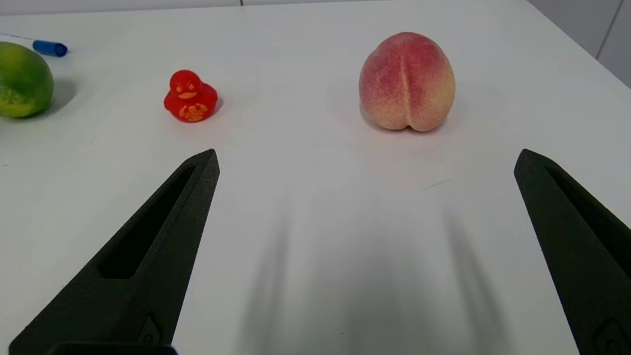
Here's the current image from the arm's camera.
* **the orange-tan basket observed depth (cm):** not in this picture
